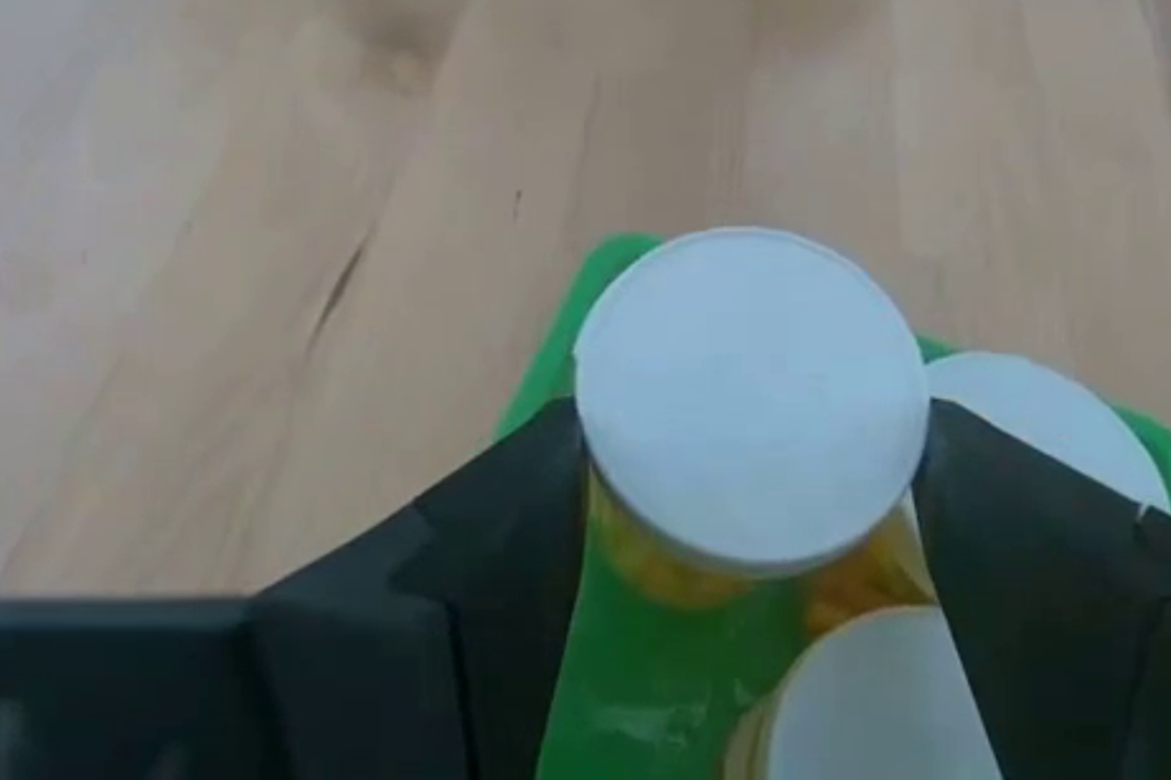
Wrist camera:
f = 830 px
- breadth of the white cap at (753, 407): 4.5 cm.
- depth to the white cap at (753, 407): 10.3 cm.
